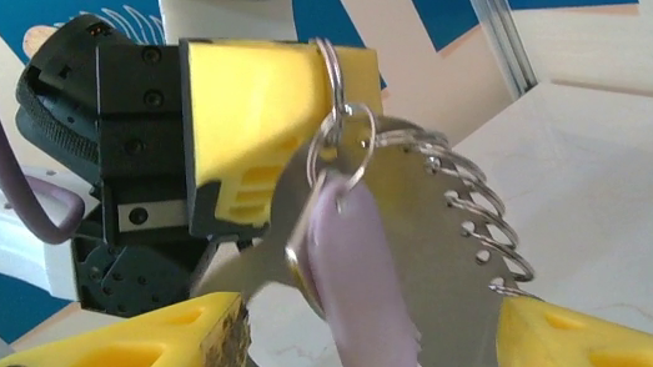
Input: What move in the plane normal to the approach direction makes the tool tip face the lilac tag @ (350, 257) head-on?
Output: Shift it 0.004 metres to the left and 0.011 metres up.
